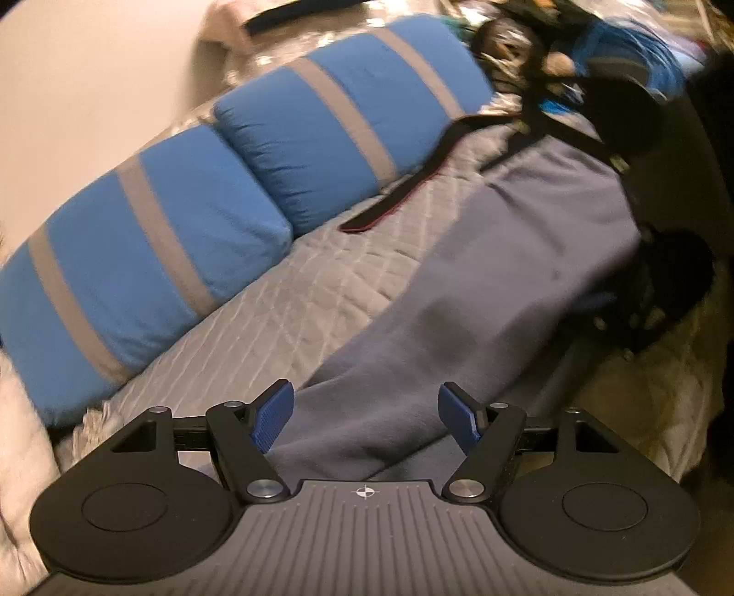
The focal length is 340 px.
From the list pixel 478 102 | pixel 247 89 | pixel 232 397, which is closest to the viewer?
pixel 232 397

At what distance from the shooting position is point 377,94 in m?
0.557

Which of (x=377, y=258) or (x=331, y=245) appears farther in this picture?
(x=331, y=245)

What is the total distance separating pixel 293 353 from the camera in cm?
34.5

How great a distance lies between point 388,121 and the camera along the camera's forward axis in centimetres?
57.1

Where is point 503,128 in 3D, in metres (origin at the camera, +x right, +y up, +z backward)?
(0.270, 0.348, -0.573)

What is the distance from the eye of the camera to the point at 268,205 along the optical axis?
540 mm

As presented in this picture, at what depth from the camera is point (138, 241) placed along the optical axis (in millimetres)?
429

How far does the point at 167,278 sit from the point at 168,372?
0.472 feet

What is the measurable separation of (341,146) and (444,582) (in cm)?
61.1

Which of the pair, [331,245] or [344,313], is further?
[331,245]

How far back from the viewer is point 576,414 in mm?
84

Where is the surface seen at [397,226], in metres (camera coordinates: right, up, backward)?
(0.044, 0.113, -0.486)

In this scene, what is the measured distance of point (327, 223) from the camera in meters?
0.580

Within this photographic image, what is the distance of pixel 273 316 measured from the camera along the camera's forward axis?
16.85 inches

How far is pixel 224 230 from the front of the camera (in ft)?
1.630

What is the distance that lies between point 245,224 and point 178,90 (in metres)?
0.518

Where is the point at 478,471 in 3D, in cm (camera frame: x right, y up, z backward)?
(2.3, -3.5, -6.3)

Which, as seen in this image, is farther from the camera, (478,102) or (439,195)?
(478,102)

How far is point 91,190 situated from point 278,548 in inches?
23.12

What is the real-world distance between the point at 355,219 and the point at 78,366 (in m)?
0.524

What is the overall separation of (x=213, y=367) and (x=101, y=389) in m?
0.256

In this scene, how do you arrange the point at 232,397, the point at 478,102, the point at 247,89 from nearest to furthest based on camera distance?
the point at 232,397 < the point at 247,89 < the point at 478,102
